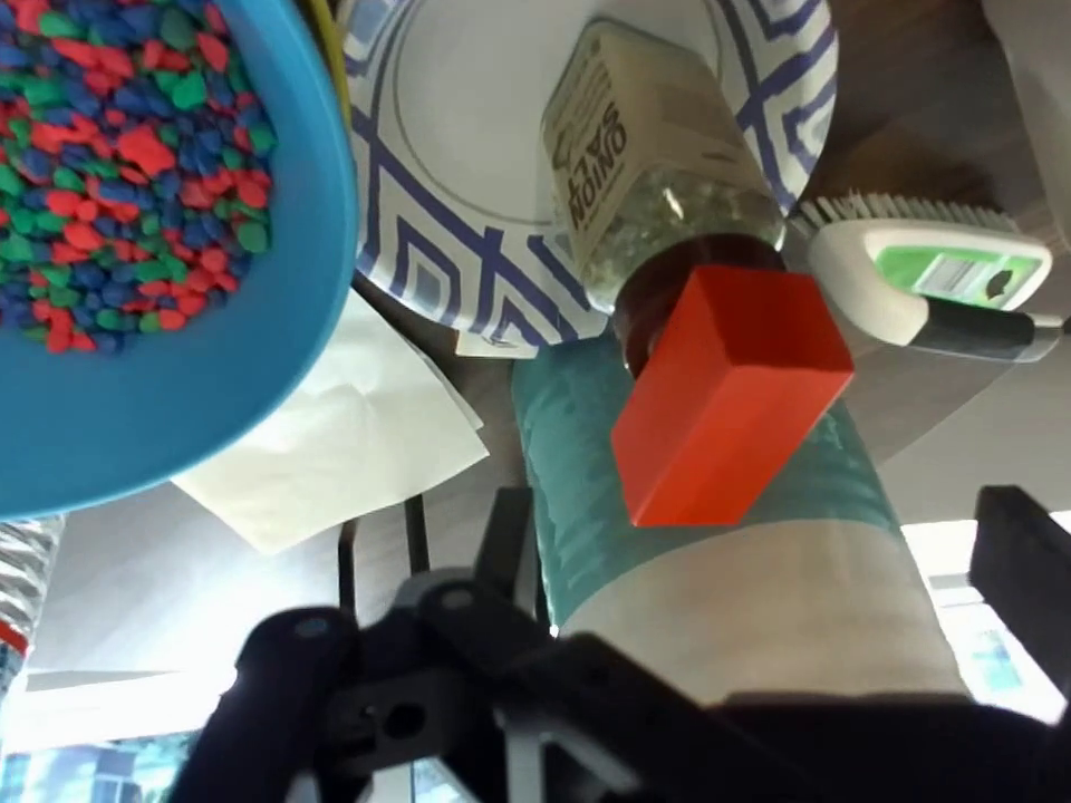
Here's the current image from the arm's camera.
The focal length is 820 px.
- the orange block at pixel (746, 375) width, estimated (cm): 3.7
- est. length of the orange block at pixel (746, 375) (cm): 6.5
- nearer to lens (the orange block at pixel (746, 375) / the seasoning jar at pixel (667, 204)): orange block
